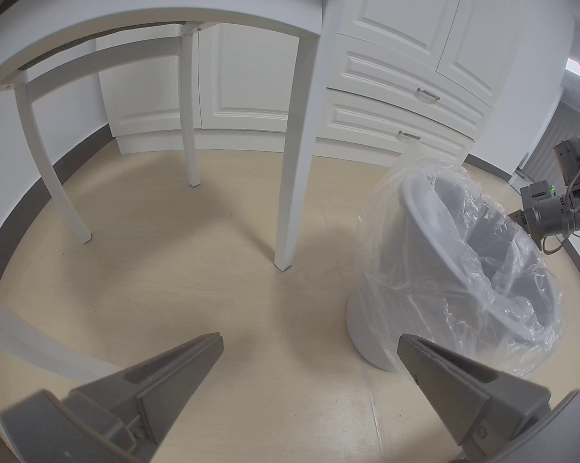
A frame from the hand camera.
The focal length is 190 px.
Which one's nearer, the spot at (222, 307) or the spot at (231, 98)? Format: JSON
Answer:
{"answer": "spot at (222, 307)"}
Compute the depth of the spot at (434, 89) in camera coordinates. (Unit: cm) Format: JSON
Answer:
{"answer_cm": 50.9}
Estimate the distance that separates the spot at (434, 89) and the spot at (262, 80). (Unit: cm) Format: JSON
Answer:
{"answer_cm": 62.0}
